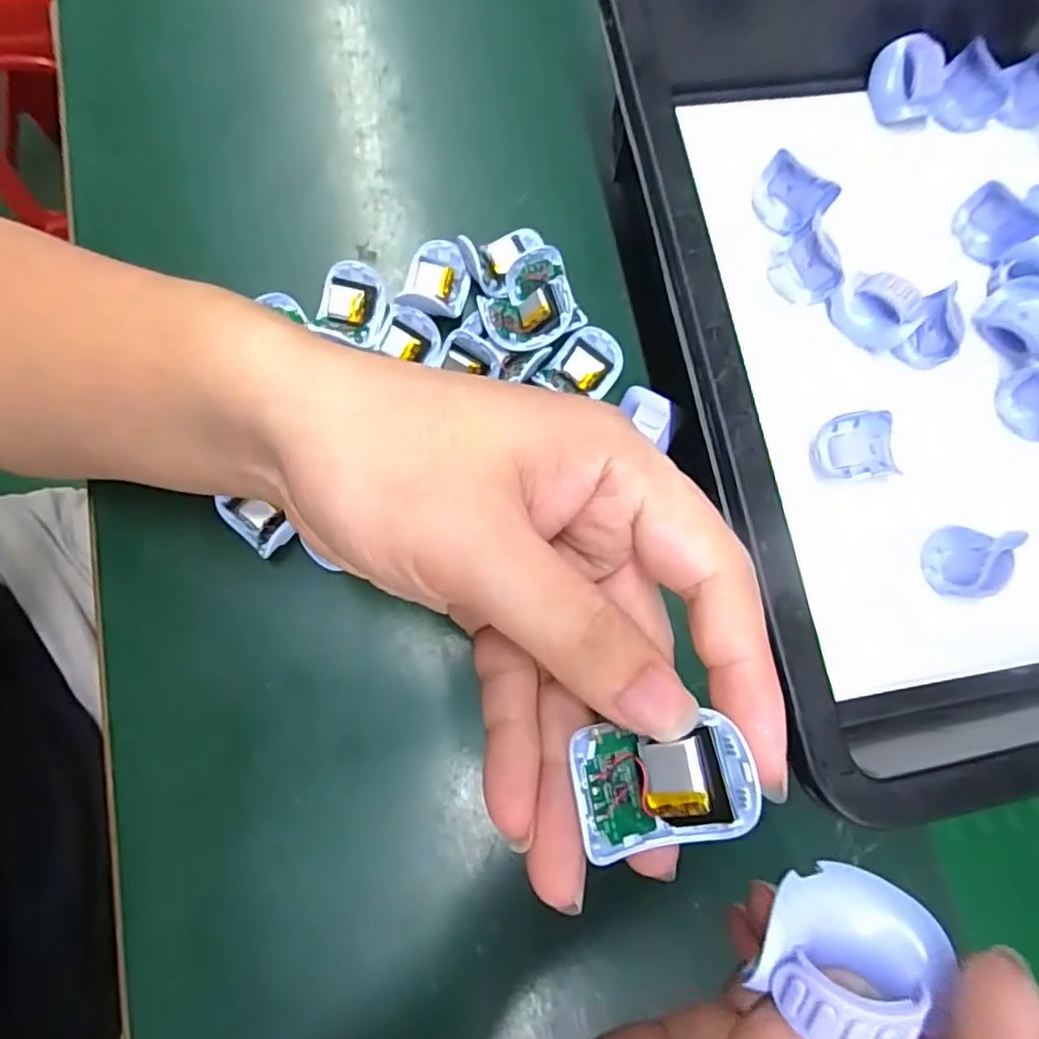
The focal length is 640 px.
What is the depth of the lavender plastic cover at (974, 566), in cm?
28.6
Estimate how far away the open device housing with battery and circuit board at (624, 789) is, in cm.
15.1
